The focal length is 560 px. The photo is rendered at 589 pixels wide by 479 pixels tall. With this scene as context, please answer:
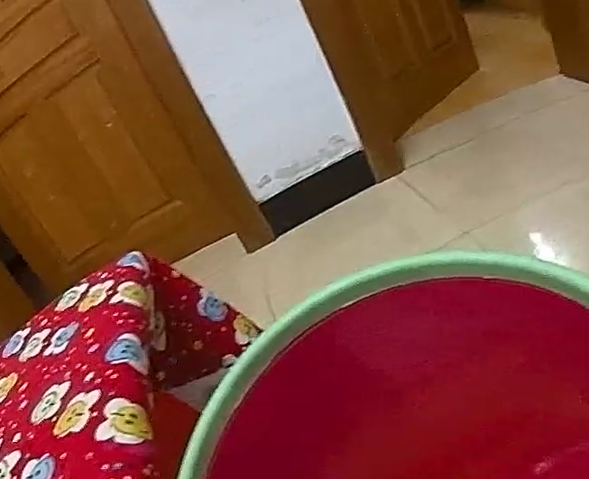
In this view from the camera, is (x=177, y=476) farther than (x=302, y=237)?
No

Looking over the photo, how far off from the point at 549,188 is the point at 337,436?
3.888 ft

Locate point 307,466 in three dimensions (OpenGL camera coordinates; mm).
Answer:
(4, -132, -307)

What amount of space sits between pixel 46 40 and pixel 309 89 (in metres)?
0.87

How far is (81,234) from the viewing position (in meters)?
1.89

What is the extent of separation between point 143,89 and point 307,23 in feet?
1.73

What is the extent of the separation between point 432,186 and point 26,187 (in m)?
1.36

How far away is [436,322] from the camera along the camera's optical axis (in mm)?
287

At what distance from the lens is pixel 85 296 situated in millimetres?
468

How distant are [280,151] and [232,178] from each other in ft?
0.51

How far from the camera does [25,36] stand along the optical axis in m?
1.56

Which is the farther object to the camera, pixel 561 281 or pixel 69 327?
pixel 69 327

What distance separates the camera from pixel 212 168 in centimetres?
159.8

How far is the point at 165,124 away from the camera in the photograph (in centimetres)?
169.4

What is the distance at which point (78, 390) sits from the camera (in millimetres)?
330

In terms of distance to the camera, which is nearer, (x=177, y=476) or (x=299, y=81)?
(x=177, y=476)

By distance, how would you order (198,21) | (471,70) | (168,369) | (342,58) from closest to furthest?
(168,369)
(198,21)
(342,58)
(471,70)

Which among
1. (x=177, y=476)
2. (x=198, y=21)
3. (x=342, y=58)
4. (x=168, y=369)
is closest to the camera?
(x=177, y=476)

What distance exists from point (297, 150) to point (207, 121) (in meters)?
0.28

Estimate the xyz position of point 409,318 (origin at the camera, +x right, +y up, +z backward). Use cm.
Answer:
(6.2, -4.3, -29.2)

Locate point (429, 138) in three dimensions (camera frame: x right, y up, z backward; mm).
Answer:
(442, 355, -1841)

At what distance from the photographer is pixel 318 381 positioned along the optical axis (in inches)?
11.91

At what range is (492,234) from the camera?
123.9 centimetres
